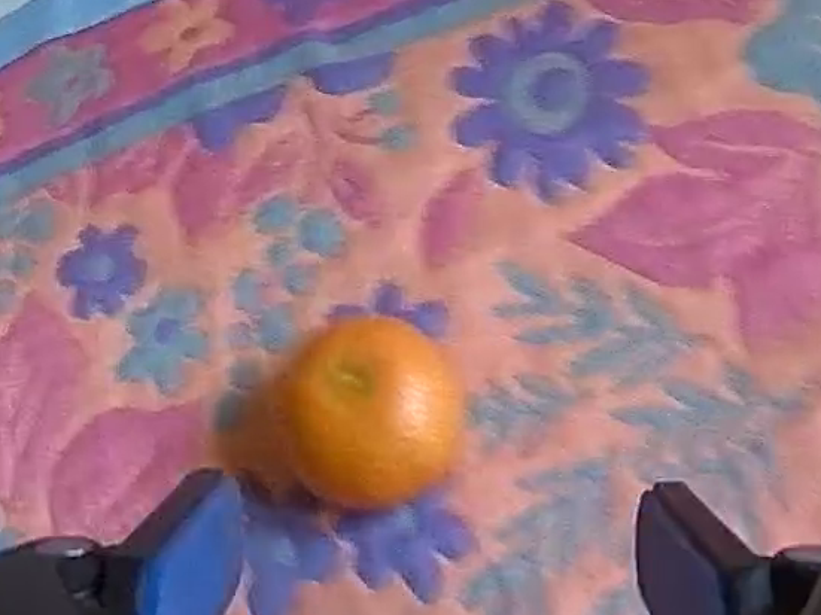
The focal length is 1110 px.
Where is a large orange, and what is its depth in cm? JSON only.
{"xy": [376, 398], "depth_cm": 21.4}
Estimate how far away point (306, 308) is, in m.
0.259
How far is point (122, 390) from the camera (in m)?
0.260
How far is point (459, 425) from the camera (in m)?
0.221
